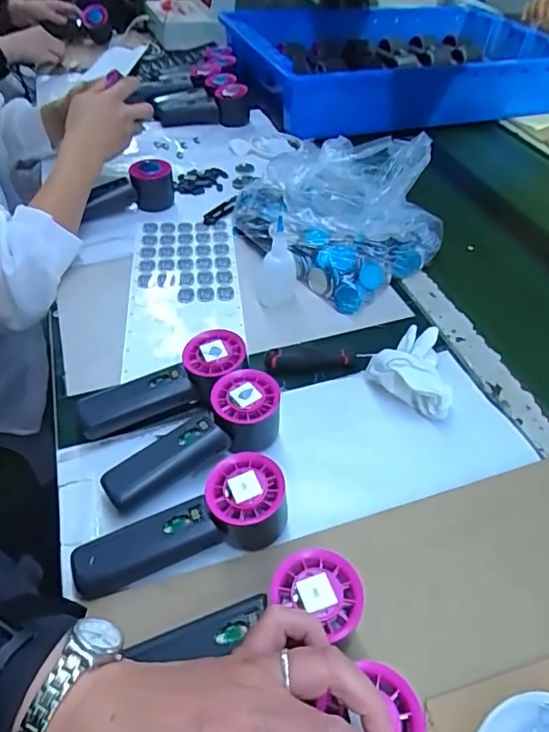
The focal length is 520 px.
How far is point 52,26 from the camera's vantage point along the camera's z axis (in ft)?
3.865

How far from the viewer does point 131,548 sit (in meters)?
0.366

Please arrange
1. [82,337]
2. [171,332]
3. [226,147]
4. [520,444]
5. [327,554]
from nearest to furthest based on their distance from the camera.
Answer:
[327,554]
[520,444]
[171,332]
[82,337]
[226,147]

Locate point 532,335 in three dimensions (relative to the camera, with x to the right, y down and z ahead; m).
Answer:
(0.390, -0.047, 0.793)

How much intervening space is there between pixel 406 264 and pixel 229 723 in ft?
1.726

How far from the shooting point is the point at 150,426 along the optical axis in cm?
47.0

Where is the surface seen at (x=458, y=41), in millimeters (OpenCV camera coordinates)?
(428, -754, 1220)

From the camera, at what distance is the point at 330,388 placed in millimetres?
515

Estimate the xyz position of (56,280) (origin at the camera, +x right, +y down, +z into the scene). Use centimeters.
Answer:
(-24.3, -9.5, 58.4)

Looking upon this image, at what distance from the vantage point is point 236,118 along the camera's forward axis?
0.957 metres

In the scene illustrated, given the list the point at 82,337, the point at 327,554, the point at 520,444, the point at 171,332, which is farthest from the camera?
the point at 82,337

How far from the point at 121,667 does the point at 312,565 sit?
0.126m

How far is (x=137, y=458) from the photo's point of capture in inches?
16.37

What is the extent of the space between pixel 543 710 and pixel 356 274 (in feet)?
1.394

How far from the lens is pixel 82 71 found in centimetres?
110.5

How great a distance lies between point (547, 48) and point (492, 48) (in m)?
0.128

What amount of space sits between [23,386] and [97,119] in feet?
1.312

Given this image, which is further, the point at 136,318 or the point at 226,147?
the point at 226,147

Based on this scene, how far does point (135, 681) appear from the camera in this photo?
26.1 cm

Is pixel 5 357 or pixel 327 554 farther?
pixel 5 357

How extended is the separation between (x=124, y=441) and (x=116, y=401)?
3.7cm

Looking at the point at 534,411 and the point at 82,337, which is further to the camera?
the point at 82,337

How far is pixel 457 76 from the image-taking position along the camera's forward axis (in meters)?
0.909
